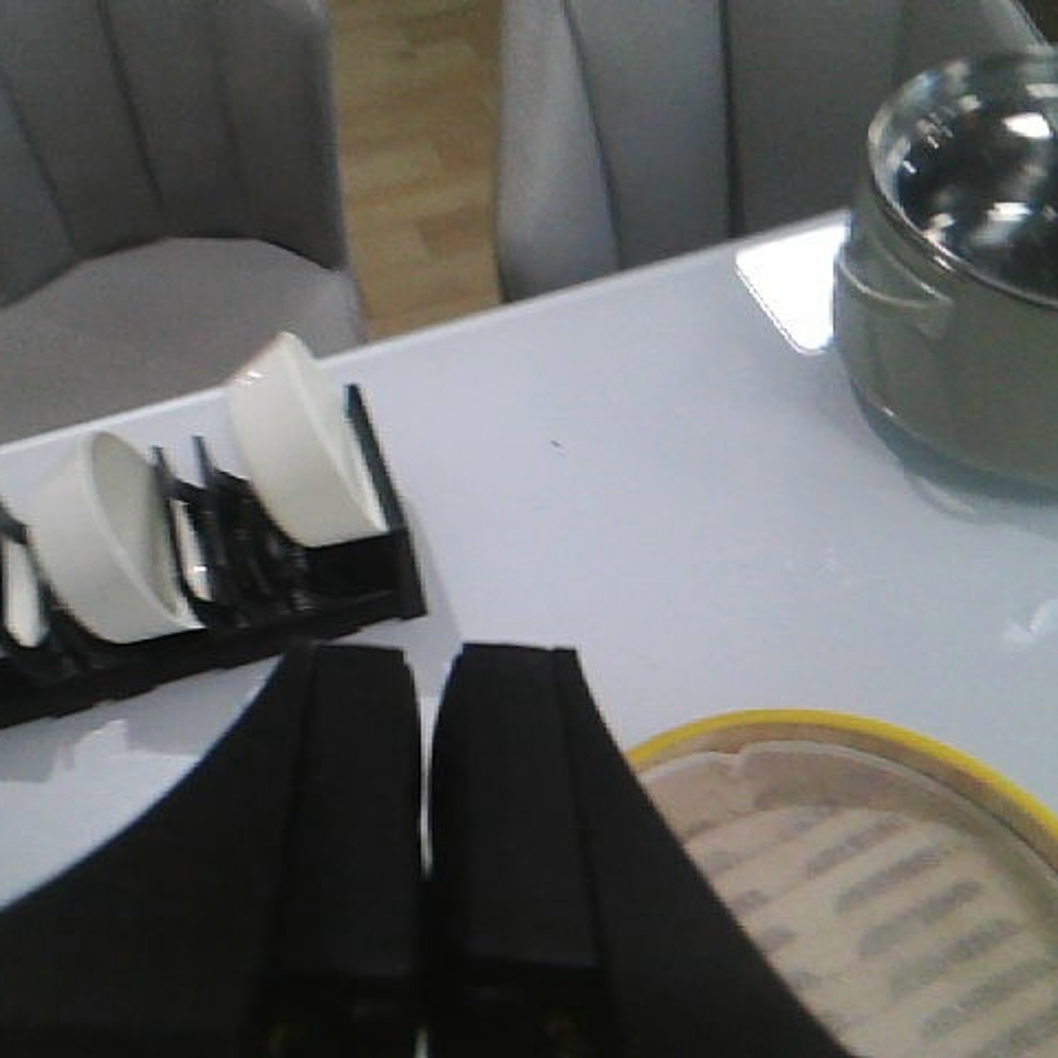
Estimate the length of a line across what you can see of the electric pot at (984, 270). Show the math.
Physical span ≈ 23.9 cm
Edge pixels: (983, 60), (983, 468)
Span in pixels = 468 − 60 = 408 px
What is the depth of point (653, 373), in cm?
73.2
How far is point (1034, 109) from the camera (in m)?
0.602
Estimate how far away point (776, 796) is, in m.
0.432
